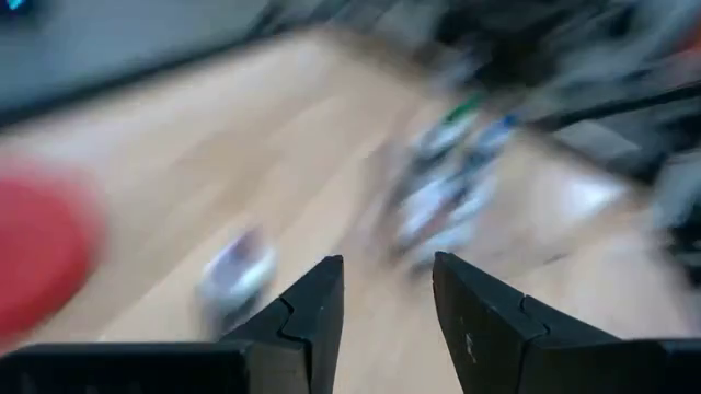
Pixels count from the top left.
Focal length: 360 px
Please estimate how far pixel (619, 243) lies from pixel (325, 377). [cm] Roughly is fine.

approximately 60 centimetres

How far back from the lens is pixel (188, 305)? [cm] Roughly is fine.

approximately 26 centimetres

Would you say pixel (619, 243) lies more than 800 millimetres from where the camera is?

no

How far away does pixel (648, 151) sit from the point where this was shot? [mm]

approximately 643 millimetres

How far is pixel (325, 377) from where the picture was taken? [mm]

approximately 76 millimetres

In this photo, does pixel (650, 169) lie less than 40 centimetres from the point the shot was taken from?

no

